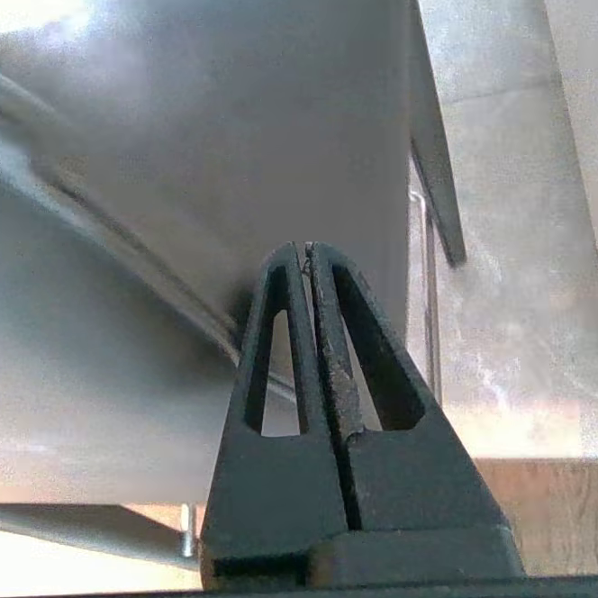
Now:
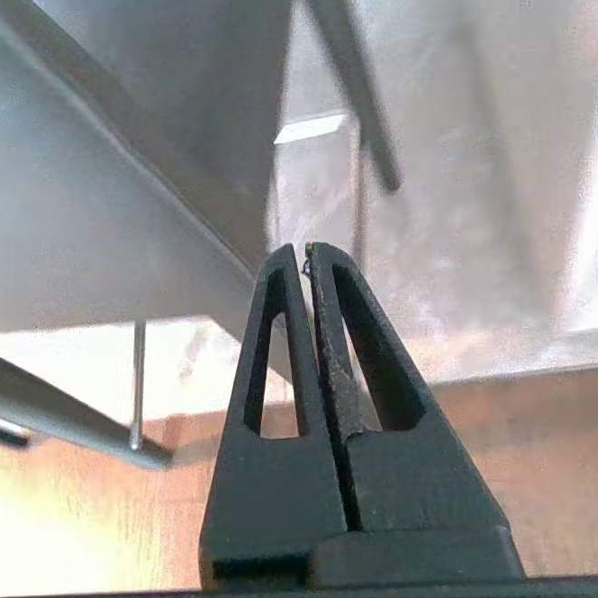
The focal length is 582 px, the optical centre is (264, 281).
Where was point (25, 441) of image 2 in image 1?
hidden
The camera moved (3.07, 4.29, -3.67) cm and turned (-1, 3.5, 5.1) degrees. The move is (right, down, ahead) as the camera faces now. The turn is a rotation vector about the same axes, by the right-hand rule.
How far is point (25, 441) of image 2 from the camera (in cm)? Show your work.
Same point in image 1: hidden, so can't triangulate
Depth by eye ~ 90.6 cm
